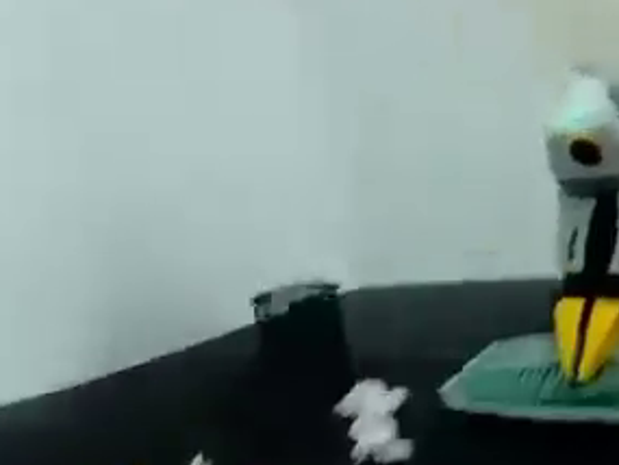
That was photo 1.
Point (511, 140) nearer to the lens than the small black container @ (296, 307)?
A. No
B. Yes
A. No
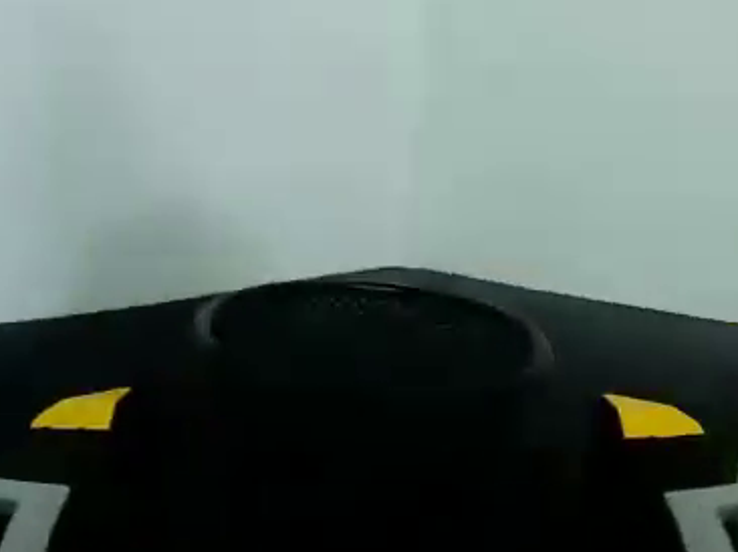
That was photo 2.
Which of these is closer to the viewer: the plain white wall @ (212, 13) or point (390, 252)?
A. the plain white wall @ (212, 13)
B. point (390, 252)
A. the plain white wall @ (212, 13)
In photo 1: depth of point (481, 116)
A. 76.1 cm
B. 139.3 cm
A. 76.1 cm
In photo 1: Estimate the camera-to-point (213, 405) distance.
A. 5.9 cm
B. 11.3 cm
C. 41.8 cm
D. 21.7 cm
C. 41.8 cm
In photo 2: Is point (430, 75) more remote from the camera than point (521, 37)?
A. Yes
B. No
A. Yes
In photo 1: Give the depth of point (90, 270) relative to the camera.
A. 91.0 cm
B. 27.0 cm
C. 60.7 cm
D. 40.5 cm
C. 60.7 cm
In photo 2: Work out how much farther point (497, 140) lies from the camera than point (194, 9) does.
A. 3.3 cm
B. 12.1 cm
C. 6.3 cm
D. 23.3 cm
D. 23.3 cm
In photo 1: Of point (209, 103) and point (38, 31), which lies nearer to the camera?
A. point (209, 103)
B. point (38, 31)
B. point (38, 31)
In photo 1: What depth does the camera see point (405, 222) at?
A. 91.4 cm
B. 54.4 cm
A. 91.4 cm
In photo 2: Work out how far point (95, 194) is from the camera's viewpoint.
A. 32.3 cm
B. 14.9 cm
A. 32.3 cm
